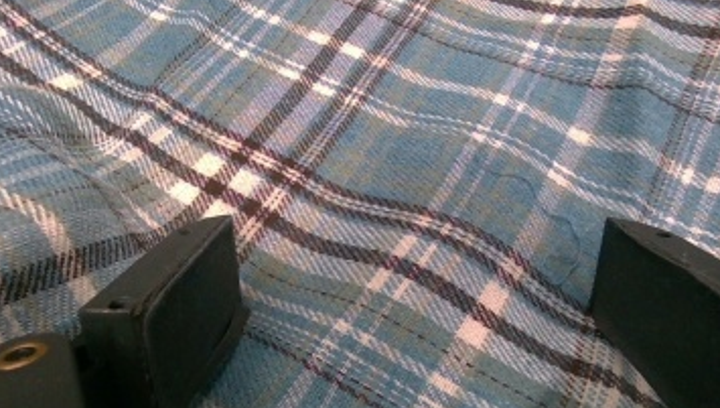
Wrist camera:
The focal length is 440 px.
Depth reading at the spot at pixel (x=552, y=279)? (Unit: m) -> 0.094 m.
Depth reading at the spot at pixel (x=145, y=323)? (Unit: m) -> 0.062 m.
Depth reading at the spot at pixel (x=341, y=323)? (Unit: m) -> 0.092 m.
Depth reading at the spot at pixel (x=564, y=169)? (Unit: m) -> 0.106 m.
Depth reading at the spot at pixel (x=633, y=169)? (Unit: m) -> 0.103 m.
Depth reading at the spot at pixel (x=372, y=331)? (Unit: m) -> 0.091 m.
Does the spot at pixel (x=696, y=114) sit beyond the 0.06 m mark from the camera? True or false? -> True.
